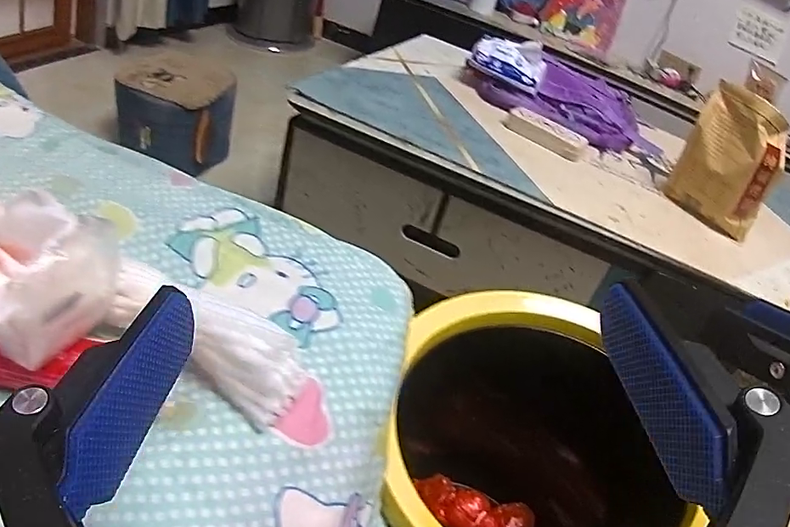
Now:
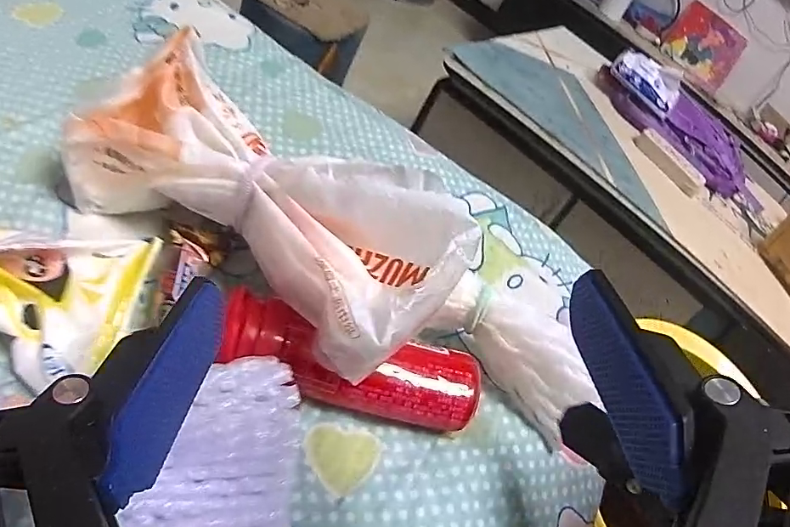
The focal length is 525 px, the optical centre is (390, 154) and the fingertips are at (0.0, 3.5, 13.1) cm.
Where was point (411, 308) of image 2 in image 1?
[20, 291]
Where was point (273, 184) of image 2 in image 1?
out of view
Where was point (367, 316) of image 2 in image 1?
out of view
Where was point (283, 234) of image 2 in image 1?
out of view
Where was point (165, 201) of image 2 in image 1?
out of view
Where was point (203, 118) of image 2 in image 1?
out of view
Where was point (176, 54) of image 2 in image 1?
out of view
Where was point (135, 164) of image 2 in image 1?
out of view
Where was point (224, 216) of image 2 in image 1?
out of view
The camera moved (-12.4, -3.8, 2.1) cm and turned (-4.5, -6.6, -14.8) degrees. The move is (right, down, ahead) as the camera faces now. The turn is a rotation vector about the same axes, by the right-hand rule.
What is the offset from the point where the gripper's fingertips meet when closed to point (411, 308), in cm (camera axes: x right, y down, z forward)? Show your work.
Match in image 1: (20, 291)
Lens distortion: too large to triangulate
Depth ≈ 14.1 cm
Right of the camera ≈ 0.6 cm
Down from the camera ≈ 4.3 cm
From the fingertips = (right, down, depth) − fingertips = (0.6, 4.3, 14.1) − (0.0, 3.5, 13.1) = (0.6, 0.8, 1.0) cm
Would the fingertips close on that exact spot? maybe
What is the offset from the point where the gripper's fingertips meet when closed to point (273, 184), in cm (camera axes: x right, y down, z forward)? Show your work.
Match in image 1: out of view, so can't triangulate
Depth ≈ 18.2 cm
Right of the camera = (x − centre x) × depth ÷ focal length = (273 − 390) × 18.2 ÷ 525 = -4.1 cm
Down from the camera = (y − centre y) × depth ÷ focal length = (184 − 154) × 18.2 ÷ 525 = 1.0 cm
From the fingertips = (right, down, depth) − fingertips = (-4.1, 1.0, 18.2) − (0.0, 3.5, 13.1) = (-4.1, -2.5, 5.1) cm
Would the fingertips close on that exact spot? no
